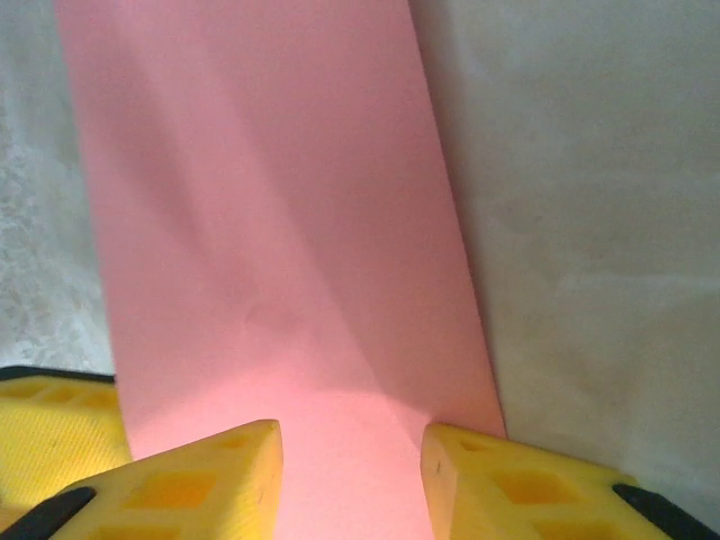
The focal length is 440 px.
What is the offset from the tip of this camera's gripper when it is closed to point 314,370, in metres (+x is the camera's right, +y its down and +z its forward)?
(-0.012, -0.012, 0.016)

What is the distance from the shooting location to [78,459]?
116 mm

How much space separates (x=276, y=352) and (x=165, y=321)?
0.192ft

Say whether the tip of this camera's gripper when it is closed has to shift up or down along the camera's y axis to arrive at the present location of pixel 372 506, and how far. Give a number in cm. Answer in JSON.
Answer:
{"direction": "down", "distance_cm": 2.3}

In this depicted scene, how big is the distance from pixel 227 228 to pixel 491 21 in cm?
7.9

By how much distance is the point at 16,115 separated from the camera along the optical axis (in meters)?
0.20

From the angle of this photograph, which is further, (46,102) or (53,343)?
(53,343)

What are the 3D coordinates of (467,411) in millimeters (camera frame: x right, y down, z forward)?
(20, 26, 83)

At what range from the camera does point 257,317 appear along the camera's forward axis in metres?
0.12

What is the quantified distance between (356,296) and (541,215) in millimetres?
41

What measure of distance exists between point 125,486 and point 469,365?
5.8cm

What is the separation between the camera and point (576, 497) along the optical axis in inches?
2.46

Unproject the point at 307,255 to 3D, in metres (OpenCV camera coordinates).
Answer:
(-0.012, -0.004, 0.098)

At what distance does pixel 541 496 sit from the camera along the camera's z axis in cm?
6.8

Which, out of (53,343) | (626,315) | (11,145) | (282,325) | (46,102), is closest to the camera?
(626,315)

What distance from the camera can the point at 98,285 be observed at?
0.646ft

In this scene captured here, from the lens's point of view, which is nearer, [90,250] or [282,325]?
[282,325]

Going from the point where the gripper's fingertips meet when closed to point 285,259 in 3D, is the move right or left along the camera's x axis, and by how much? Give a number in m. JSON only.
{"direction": "left", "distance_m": 0.018}

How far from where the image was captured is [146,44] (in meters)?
0.12

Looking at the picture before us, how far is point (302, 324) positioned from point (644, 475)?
0.07m

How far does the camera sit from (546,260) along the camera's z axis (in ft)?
0.21

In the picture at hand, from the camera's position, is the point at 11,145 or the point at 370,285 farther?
the point at 11,145

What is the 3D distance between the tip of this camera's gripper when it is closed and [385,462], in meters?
0.01

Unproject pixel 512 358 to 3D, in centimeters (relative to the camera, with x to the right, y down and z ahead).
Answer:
(2.5, 1.4, 7.4)

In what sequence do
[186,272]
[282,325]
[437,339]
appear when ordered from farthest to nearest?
[186,272]
[282,325]
[437,339]

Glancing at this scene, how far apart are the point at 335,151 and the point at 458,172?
25 millimetres

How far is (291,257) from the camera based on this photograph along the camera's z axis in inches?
4.00
